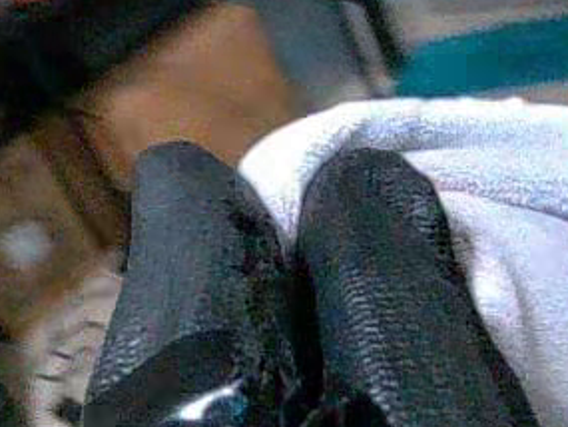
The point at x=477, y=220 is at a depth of 0.087 m.
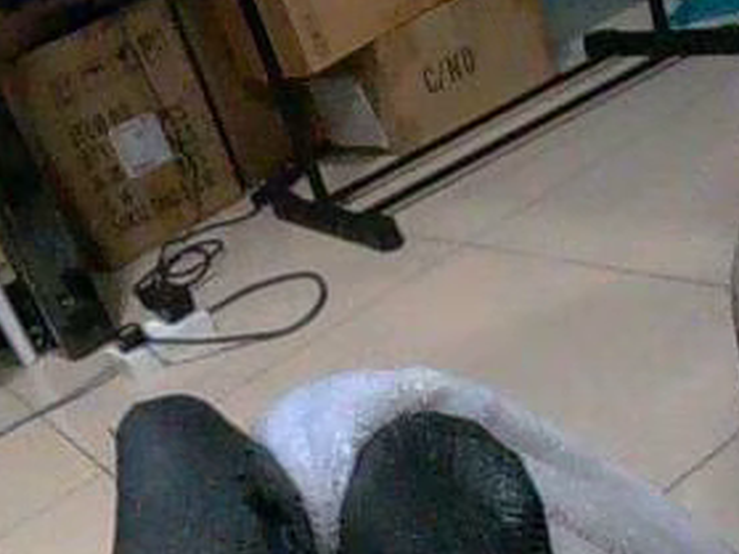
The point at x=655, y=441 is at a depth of 0.895 m.
